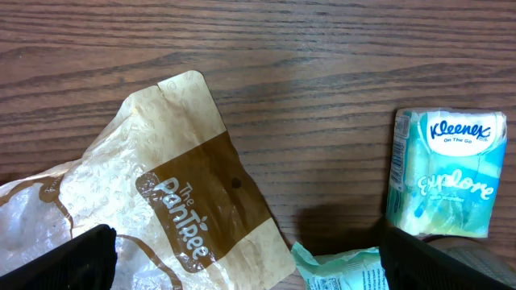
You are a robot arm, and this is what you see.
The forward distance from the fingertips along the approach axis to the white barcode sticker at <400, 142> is 7cm.
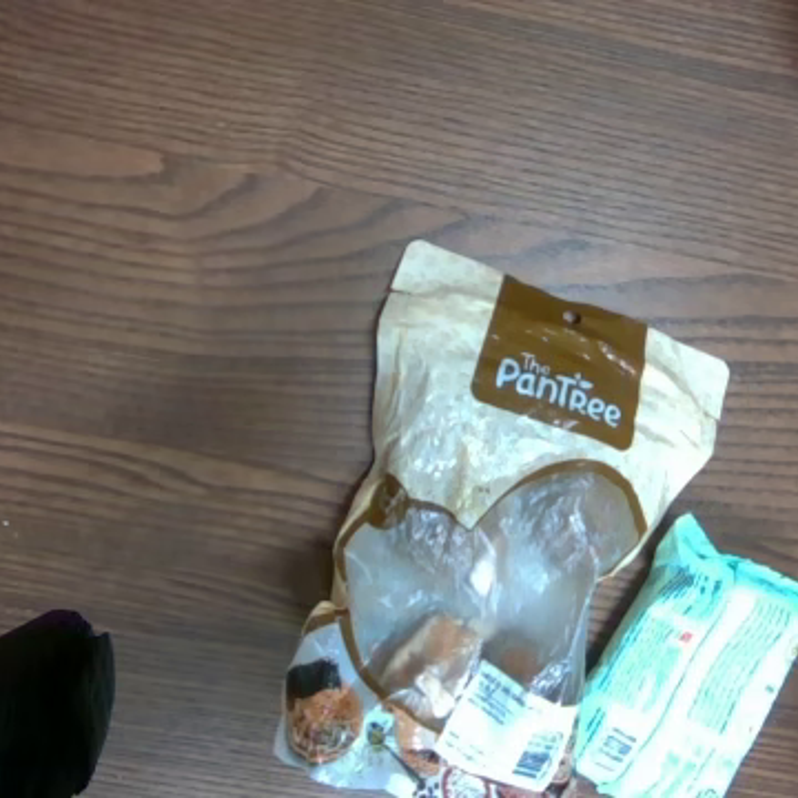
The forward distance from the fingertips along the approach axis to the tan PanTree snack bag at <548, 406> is 18cm.
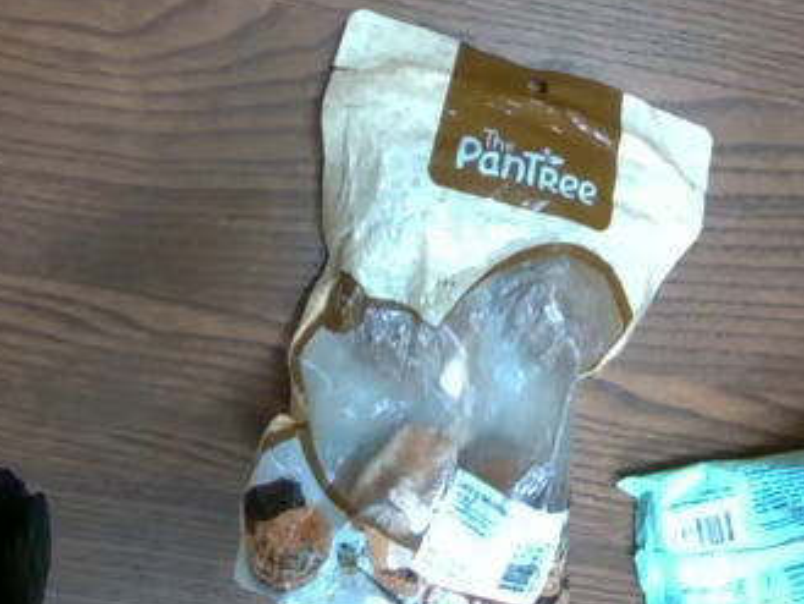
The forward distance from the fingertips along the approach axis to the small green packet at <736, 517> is 16cm.
